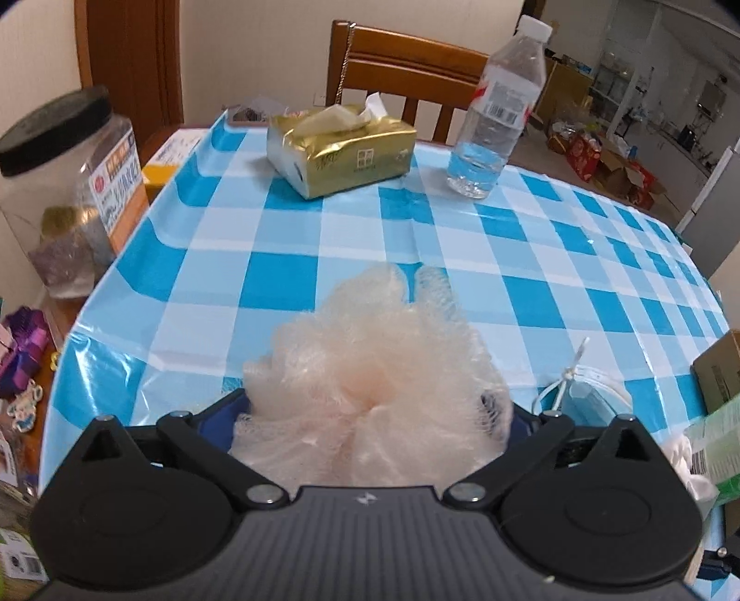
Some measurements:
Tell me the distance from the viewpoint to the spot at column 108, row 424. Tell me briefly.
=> The distance between the lens and the spot at column 108, row 424 is 2.8 in.
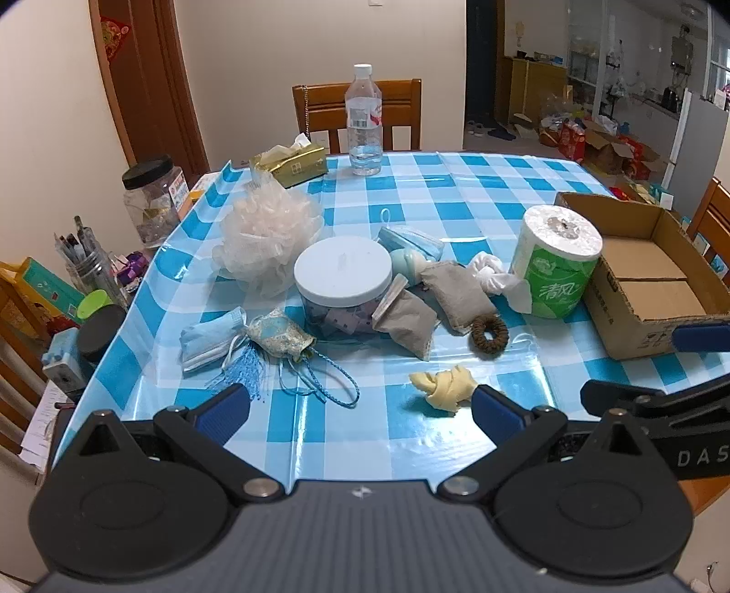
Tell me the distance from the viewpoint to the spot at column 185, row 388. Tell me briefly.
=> The distance between the lens and the spot at column 185, row 388 is 12.5 in.
